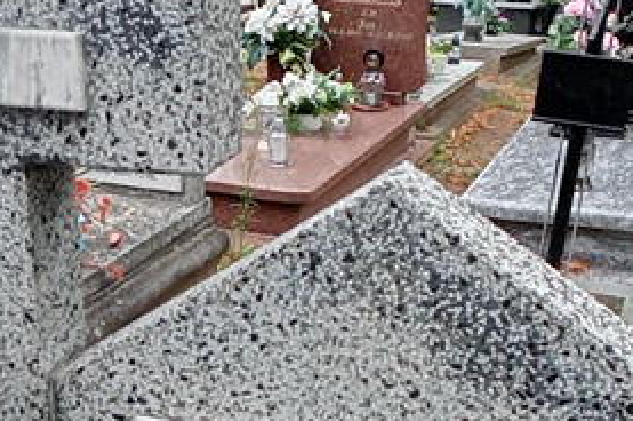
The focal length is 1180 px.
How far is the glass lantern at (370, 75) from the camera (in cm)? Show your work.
Edges: (371, 49), (370, 110)
Physical size: about 31.7 cm
Apparent size = sqrt((371 - 370)^2 + (110 - 49)^2) = 61 px
Distance from the camera = focal length * physical size / apparent size = 1180 * 31.7 / 61 = 613.2 cm
